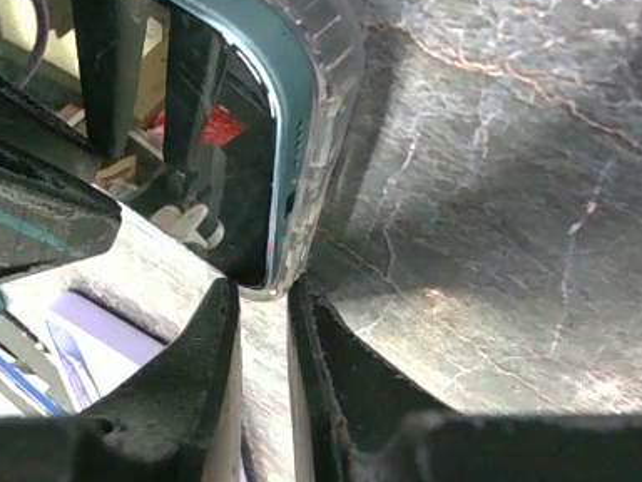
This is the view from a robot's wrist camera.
Quick one: depth of the spot at (627,345)?

~11.1 centimeters.

What's the camera depth reading for the spot at (259,342)?

~18.1 centimeters.

camera distance: the spot at (39,481) less than the spot at (71,19)? True or false?

True.

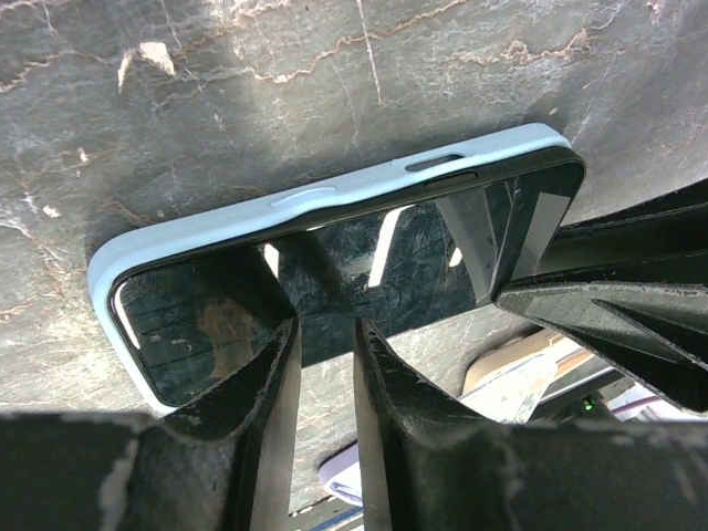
Quick one: depth of the spot at (70,355)?

~13.4 centimeters.

What's the camera depth reading for the spot at (662,266)?

~15.3 centimeters.

camera distance: the spot at (516,363) less than the spot at (8,158)? True or false?

False.

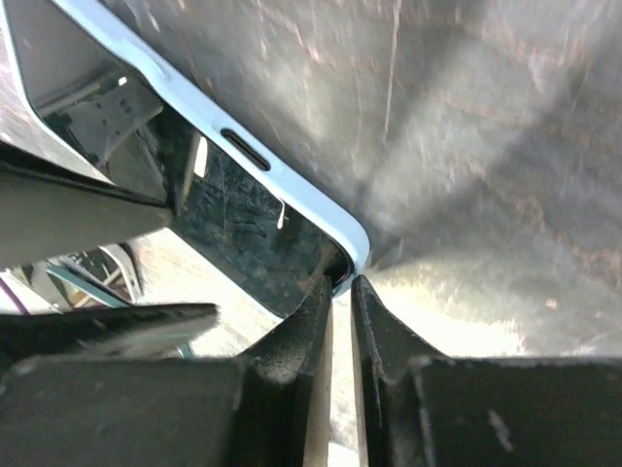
Quick one: depth of the spot at (11,287)?

~50.4 centimeters.

What's the camera depth reading for the spot at (102,226)?

~15.8 centimeters.

camera distance: the spot at (273,341) less than the spot at (226,311)? True or false?

True.

